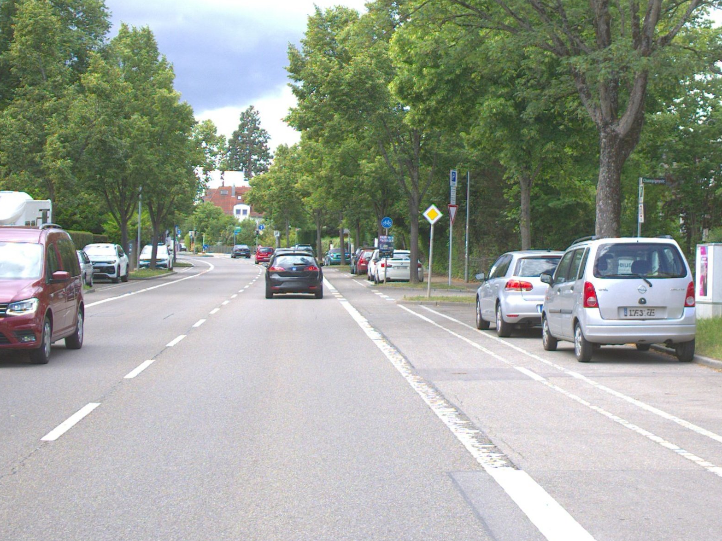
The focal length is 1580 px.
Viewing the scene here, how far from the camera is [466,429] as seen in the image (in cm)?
1342

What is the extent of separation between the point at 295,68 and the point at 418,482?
1896 inches

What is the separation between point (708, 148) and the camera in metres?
57.0

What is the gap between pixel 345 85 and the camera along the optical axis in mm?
54767

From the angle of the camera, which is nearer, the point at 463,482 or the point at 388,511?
the point at 388,511

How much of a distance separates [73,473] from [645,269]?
42.0 feet

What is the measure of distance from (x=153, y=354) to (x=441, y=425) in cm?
952

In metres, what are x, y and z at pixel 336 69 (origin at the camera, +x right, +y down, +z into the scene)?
(-0.87, -6.90, 54.60)

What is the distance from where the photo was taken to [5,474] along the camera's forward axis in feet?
35.3

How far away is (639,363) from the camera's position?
69.0ft

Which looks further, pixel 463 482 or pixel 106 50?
pixel 106 50

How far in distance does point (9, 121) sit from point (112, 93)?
3787 millimetres

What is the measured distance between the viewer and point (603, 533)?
8531 mm

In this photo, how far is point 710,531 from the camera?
8651mm

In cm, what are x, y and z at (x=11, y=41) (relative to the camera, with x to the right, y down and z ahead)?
(-1296, -846, 5860)

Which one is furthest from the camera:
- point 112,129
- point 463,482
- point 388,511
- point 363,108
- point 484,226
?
point 484,226

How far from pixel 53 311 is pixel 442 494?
11.6m

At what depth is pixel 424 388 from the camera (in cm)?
1726

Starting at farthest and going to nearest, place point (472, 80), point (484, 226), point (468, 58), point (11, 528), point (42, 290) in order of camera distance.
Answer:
point (484, 226)
point (472, 80)
point (468, 58)
point (42, 290)
point (11, 528)

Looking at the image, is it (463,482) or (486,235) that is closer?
(463,482)

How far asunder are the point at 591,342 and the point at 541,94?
15.9 metres

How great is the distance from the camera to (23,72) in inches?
2344

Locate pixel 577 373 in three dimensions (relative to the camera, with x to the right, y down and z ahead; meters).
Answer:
(2.67, 1.27, 19.50)
